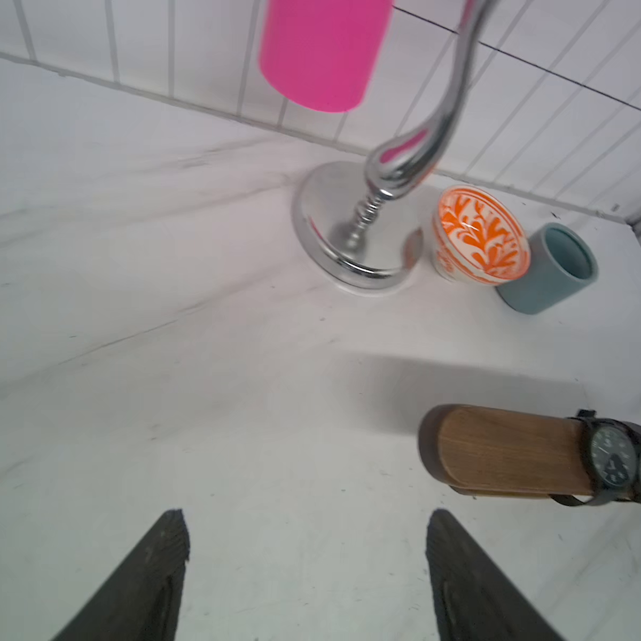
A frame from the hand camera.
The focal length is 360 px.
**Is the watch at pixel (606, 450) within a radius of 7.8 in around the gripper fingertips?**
no

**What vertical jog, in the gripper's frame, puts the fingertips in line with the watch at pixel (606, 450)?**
4.0 in down

